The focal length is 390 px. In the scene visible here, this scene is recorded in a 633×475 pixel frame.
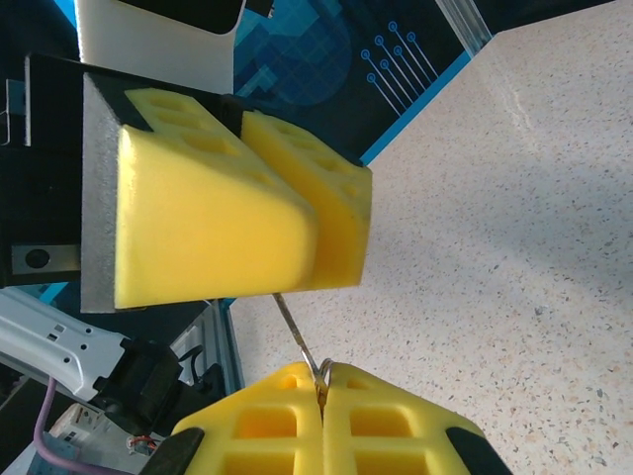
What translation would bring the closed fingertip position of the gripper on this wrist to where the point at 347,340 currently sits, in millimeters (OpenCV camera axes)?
(31, 73, 327)

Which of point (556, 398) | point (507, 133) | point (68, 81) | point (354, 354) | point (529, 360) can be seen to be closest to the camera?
point (68, 81)

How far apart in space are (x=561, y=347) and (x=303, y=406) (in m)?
0.260

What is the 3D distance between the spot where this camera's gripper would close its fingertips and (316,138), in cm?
6.9

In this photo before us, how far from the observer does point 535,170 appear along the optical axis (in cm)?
39.6

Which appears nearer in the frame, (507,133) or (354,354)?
(354,354)

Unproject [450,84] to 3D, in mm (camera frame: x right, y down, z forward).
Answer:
(238, -281, 691)

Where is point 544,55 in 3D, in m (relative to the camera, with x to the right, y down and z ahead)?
(0.317, -0.260, 0.536)

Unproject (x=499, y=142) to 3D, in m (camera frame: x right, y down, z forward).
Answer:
(0.223, -0.122, 0.472)

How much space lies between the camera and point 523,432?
0.801ft

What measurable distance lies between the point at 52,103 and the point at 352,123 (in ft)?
2.304

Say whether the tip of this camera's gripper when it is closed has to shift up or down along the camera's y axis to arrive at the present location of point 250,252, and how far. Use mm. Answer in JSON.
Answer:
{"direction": "up", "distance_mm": 33}

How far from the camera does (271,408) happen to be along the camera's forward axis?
0.236ft

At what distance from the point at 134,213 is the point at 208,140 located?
2.2 cm

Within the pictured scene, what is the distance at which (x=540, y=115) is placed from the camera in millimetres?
453

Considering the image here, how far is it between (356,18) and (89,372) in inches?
27.33

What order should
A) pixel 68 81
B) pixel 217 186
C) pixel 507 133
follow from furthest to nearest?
pixel 507 133 > pixel 68 81 > pixel 217 186

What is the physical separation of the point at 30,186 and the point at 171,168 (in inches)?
2.66

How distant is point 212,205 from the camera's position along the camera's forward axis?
0.066 metres

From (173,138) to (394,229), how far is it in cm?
45.1

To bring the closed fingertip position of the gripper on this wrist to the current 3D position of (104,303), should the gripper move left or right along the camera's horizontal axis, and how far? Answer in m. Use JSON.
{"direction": "left", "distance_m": 0.045}

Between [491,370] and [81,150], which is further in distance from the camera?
[491,370]

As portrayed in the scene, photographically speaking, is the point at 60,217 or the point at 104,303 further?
the point at 60,217

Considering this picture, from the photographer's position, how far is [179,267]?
2.68 inches

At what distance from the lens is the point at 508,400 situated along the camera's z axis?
263 millimetres

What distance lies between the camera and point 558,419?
0.236 metres

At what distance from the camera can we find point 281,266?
0.067 metres
